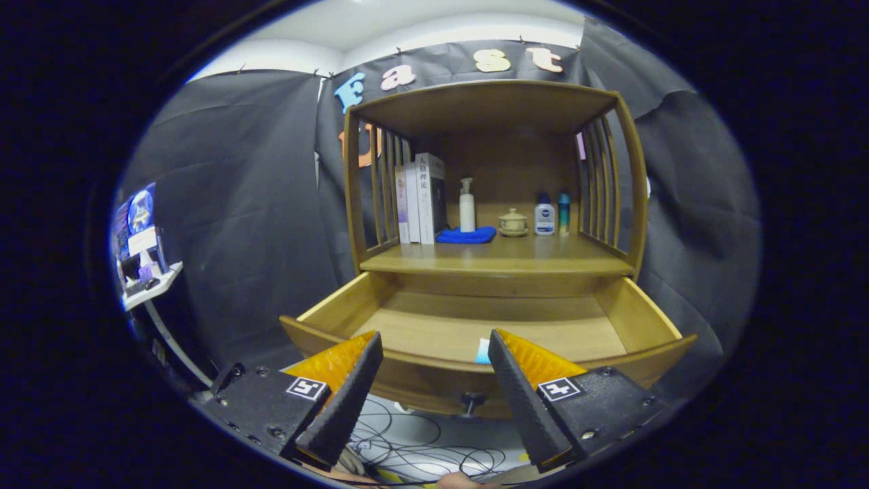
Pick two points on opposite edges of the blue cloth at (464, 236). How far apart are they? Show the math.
Physical span ≈ 15.9 cm
Opposite edges: (436, 238), (495, 234)
Apparent span = √((495 - 436)² + (238 - 234)²) = 59 px
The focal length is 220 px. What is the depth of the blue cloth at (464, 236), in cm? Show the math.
Distance = focal length × physical span / apparent span = 220 × 15.9 / 59 = 59.3 cm
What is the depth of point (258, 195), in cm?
70.3
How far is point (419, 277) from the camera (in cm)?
51.0
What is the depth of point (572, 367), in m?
0.08
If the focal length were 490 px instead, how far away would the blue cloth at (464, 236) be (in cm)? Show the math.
Distance = focal length × physical span / apparent span = 490 × 15.9 / 59 = 132.1 cm
